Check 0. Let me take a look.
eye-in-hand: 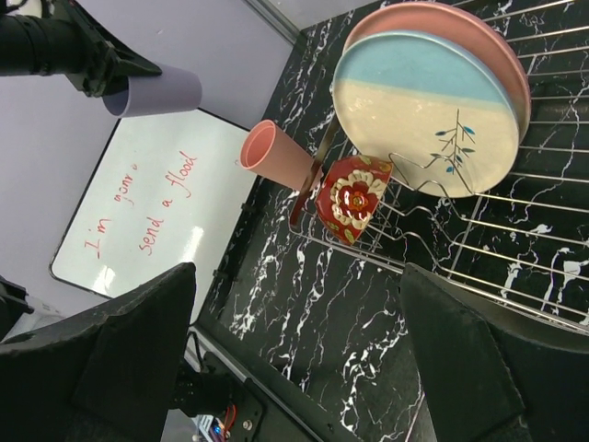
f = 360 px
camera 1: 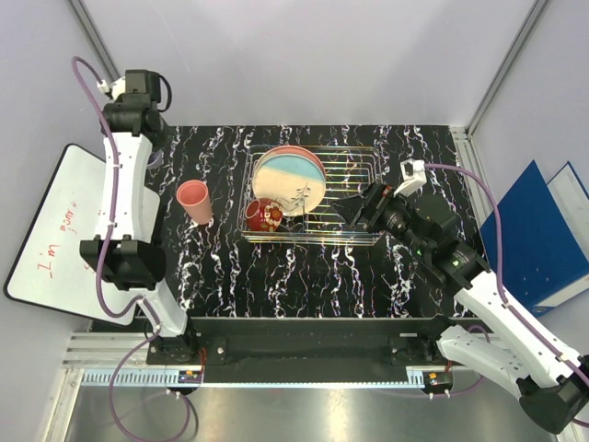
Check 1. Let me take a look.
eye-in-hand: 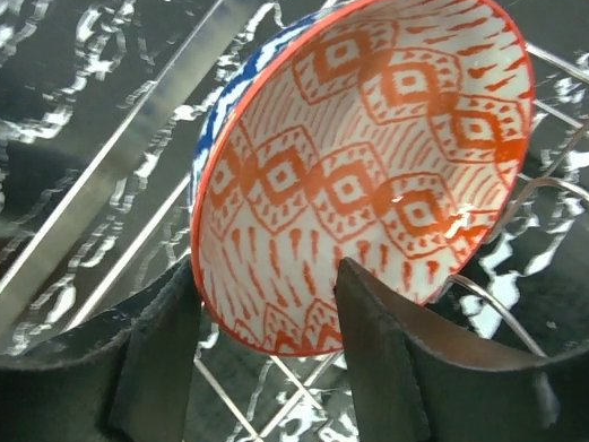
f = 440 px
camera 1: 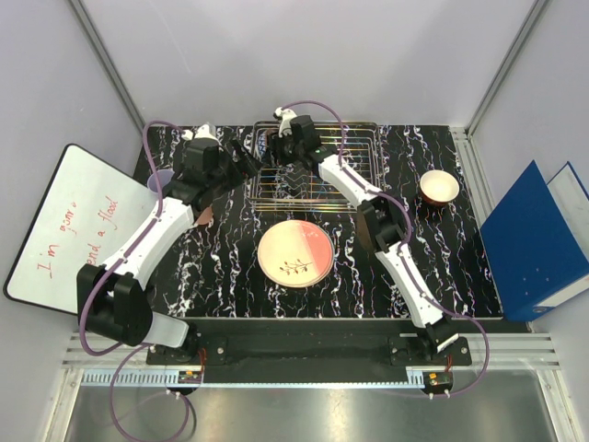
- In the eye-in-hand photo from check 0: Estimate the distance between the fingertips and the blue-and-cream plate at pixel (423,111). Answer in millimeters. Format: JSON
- {"answer_mm": 281}
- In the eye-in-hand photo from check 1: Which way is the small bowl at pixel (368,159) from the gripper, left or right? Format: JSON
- {"answer": "right"}
